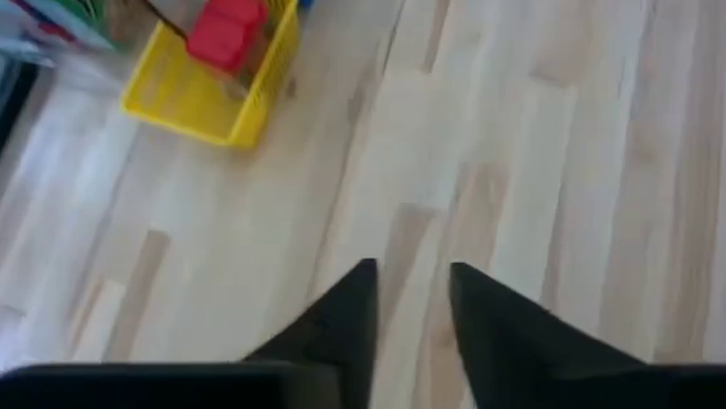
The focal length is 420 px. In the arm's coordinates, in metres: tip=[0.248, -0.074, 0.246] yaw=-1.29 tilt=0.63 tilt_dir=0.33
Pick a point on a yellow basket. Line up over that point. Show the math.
Yellow basket: at (174, 96)
Going straight down, the gripper lands at: (401, 309)
Gap right in the image ≈ -0.210 m
Gap up in the image ≈ 0.195 m
Image right, in the arm's axes = (cos(yaw), sin(yaw)) = (cos(-1.29), sin(-1.29)) = (0.277, -0.961)
Image up, in the arm's axes = (-sin(yaw), cos(yaw)) = (0.961, 0.277)
Move = gap right * image right + gap up * image up = -0.210 * (0.277, -0.961) + 0.195 * (0.961, 0.277) = (0.129, 0.256) m
New position = tip + move = (0.248, -0.074) + (0.129, 0.256) = (0.377, 0.182) m
Length of the move = sqrt(0.129^2 + 0.256^2) = 0.287 m
Lined up before the move (within 0.02 m)? 0.287 >= 0.02, so no
